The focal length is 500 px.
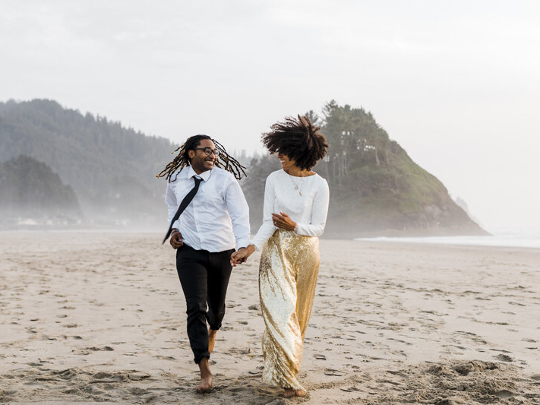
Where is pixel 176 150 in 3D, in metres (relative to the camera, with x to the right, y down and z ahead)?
(-0.90, -0.50, 4.81)

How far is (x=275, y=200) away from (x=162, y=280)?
7945mm

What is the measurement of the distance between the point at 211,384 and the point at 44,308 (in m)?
4.76

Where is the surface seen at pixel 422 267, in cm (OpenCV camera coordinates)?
(465, 199, 1539)

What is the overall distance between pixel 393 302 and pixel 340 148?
64.6m

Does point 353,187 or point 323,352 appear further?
point 353,187

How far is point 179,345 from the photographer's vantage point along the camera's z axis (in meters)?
5.60

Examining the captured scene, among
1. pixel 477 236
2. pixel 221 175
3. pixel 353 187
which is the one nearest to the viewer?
pixel 221 175

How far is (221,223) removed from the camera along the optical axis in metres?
4.41

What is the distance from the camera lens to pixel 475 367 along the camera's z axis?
4.64 meters

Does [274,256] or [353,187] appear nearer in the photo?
[274,256]

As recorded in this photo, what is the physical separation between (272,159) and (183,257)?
7447 centimetres

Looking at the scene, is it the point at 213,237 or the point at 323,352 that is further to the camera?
the point at 323,352

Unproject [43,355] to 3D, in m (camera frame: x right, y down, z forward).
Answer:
(-2.27, 1.54, 4.98)

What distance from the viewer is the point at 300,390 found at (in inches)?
152

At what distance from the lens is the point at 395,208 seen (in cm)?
6550

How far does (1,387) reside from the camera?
12.8 ft

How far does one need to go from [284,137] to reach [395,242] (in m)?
36.2

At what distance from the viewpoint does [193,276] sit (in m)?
4.22

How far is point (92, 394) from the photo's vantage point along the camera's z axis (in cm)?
380

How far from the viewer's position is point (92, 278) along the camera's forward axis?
453 inches

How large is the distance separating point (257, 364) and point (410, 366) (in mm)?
1463

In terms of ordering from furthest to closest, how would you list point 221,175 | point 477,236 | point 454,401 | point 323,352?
1. point 477,236
2. point 323,352
3. point 221,175
4. point 454,401
